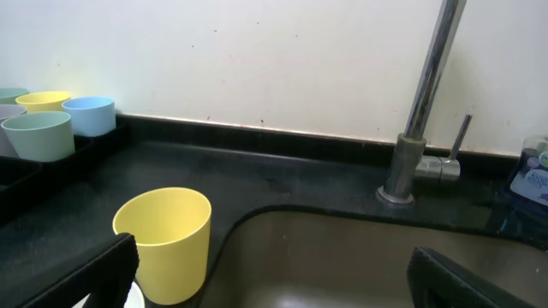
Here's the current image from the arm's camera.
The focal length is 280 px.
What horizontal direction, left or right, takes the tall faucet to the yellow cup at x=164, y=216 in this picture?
left

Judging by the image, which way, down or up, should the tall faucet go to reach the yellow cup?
down

